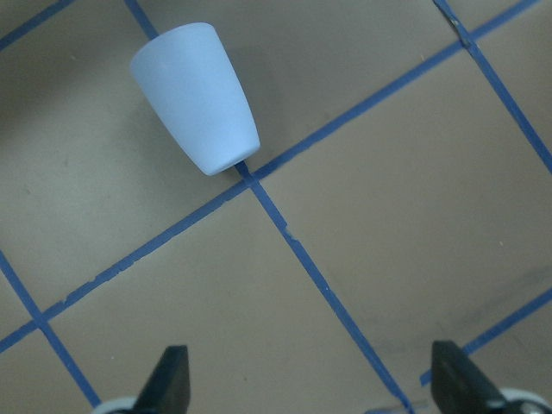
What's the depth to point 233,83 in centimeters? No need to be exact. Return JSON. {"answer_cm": 31}
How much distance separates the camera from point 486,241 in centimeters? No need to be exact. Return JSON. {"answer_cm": 37}
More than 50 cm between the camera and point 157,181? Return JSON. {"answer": false}
